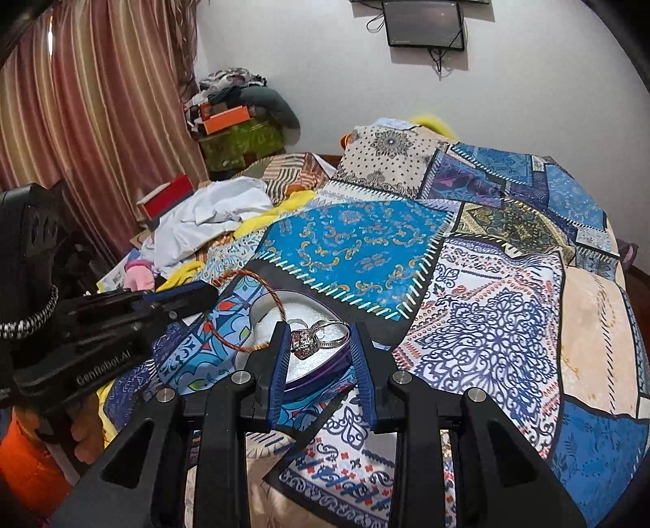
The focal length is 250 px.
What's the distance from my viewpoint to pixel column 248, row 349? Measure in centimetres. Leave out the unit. 20.0
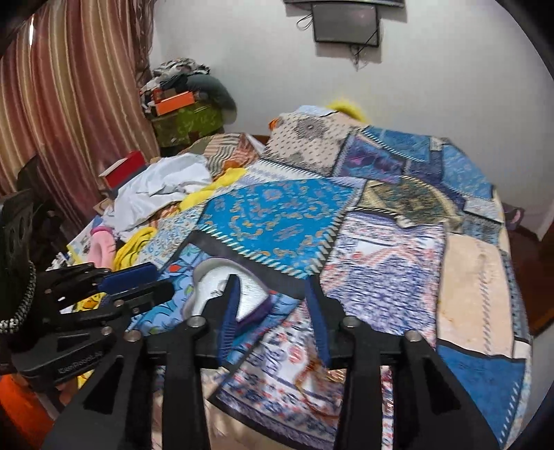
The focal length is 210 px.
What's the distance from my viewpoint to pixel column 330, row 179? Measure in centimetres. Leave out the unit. 44.8
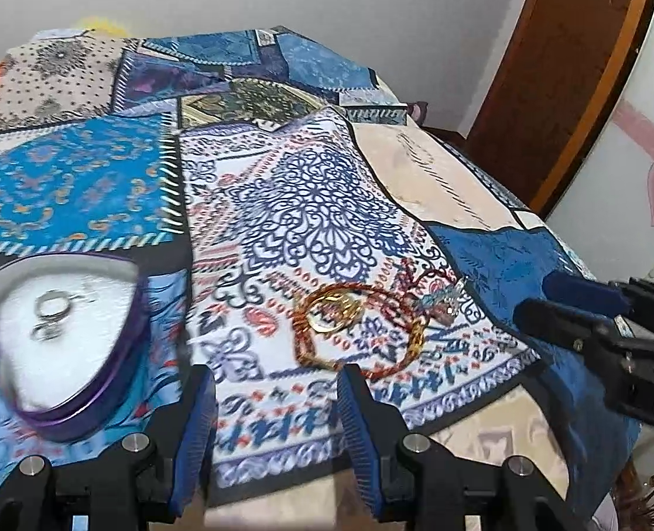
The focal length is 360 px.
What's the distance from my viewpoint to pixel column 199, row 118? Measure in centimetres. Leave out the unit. 38.9
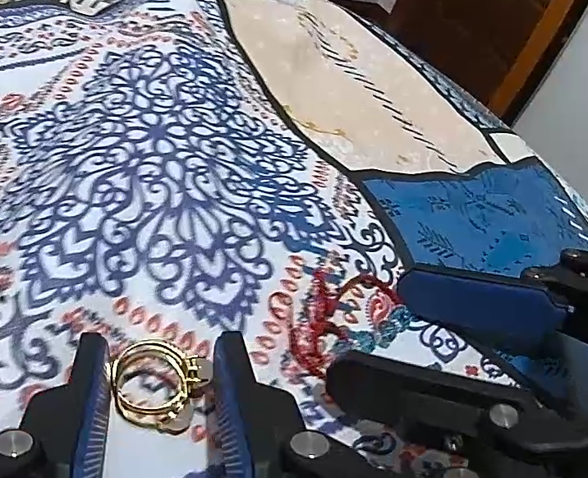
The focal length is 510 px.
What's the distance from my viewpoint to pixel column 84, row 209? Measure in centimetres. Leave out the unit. 13.7
